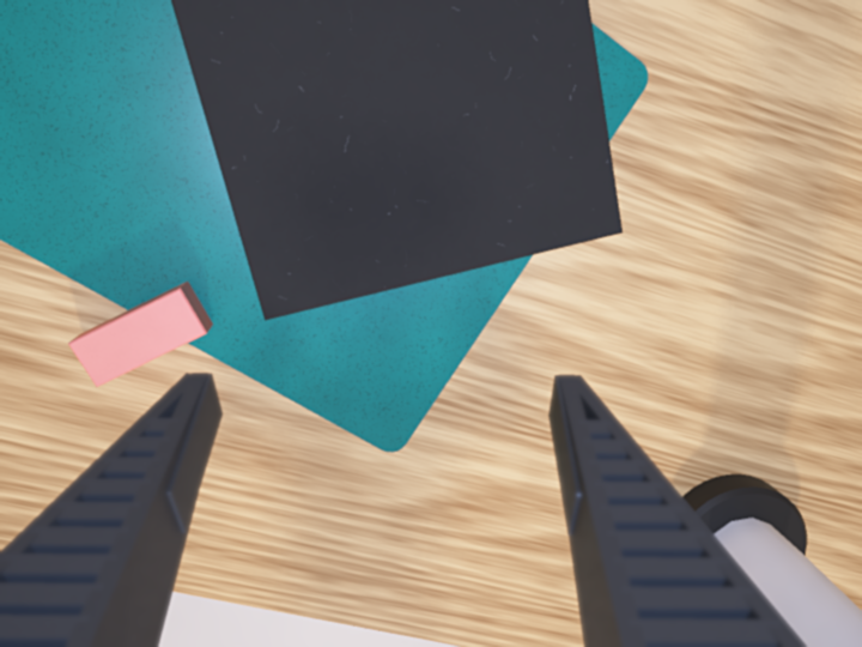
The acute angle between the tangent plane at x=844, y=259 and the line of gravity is 90 deg.
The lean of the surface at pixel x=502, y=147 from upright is 90 deg.
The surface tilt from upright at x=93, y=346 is 90 deg.
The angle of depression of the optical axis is 74 deg.
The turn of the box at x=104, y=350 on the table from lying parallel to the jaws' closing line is 25 deg.
